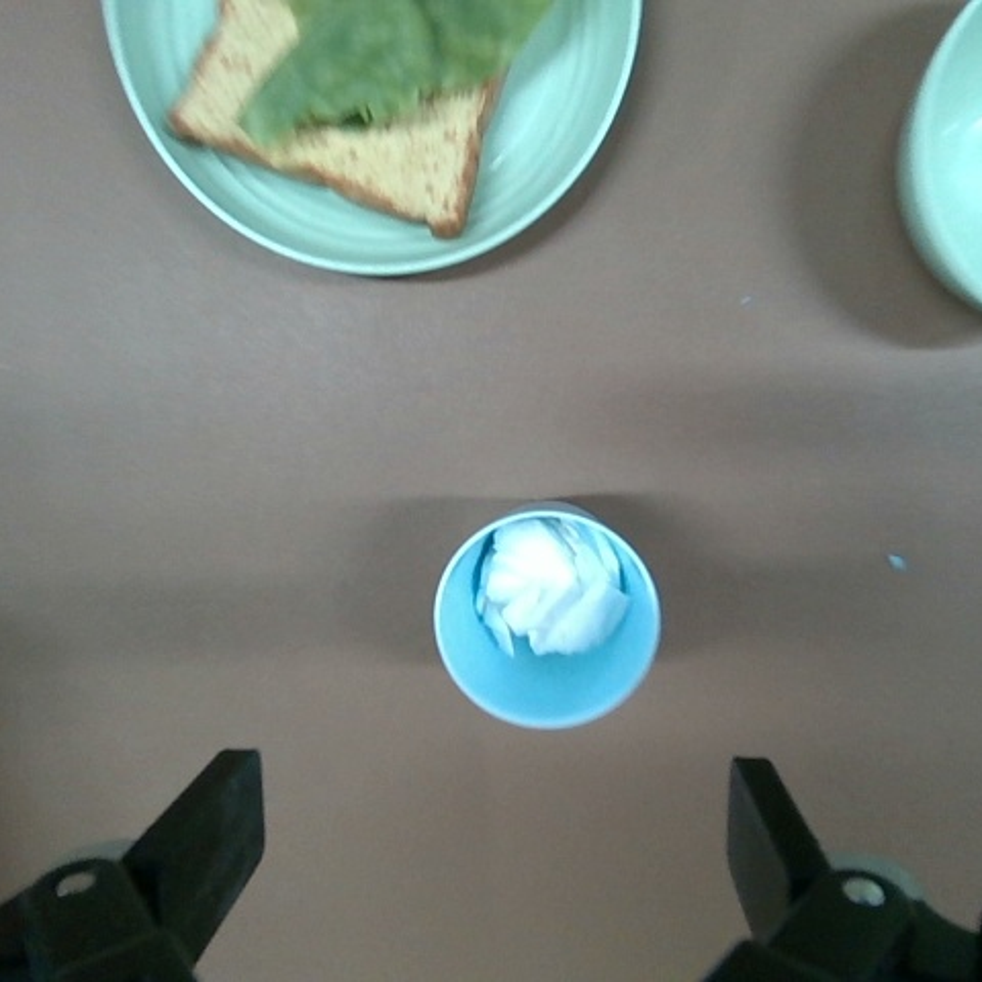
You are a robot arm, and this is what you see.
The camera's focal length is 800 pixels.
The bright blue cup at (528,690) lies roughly 5.3 inches from the fingertips.
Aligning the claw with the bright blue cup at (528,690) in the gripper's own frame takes 0.1 inches right and 0.8 inches down.
